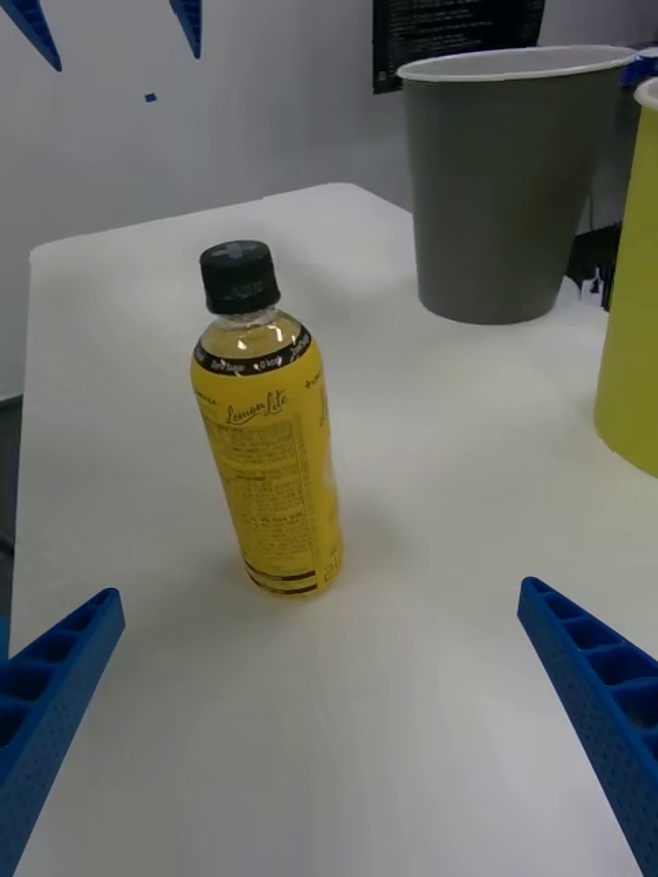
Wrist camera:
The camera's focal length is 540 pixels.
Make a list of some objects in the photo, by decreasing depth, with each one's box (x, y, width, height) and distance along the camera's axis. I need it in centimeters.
dark gray cup: [399, 47, 234, 276]; 45.1 cm
yellow bottle: [192, 241, 151, 358]; 23.2 cm

